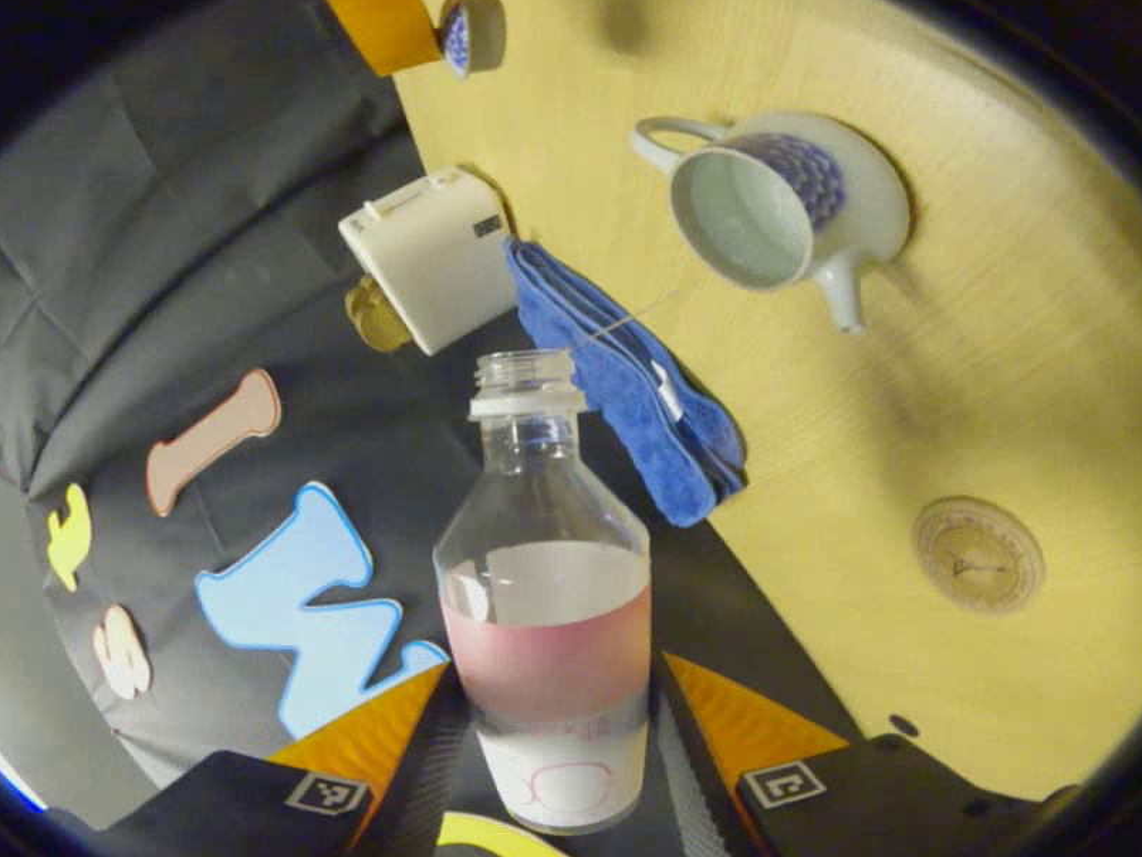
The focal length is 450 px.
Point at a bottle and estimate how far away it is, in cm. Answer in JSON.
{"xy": [546, 543], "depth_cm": 10.1}
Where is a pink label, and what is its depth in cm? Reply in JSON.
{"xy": [546, 675], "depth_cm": 10.0}
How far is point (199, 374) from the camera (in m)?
0.567
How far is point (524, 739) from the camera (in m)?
0.106
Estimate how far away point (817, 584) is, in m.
0.396
